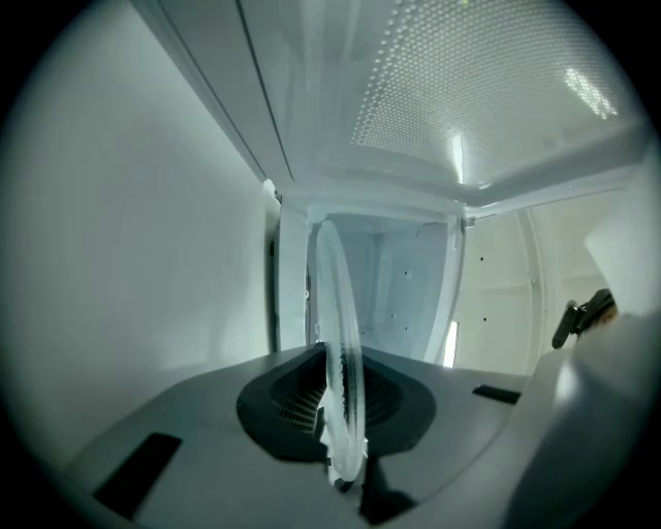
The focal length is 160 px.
Out of the surface at [384, 282] and the surface at [440, 200], closest to the camera is the surface at [440, 200].
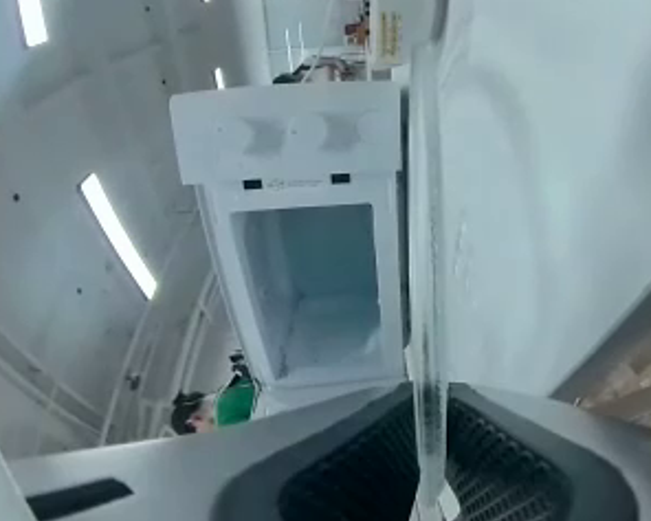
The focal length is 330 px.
Out of the surface at [368, 412] and the surface at [161, 181], closest to the camera is the surface at [368, 412].
